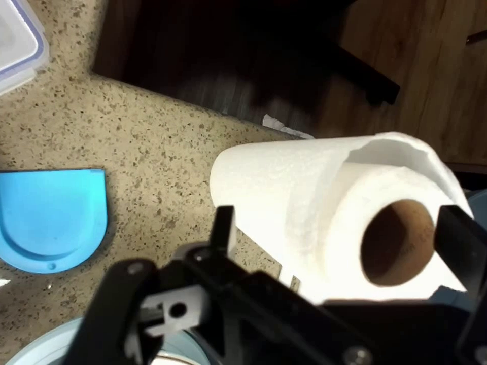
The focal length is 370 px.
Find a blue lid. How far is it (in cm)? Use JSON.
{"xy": [48, 213], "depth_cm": 37.3}
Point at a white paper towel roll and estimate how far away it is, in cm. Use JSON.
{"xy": [359, 180], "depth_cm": 17.2}
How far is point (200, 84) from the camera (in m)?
1.237
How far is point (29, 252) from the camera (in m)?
0.372
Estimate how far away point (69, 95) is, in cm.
37.3
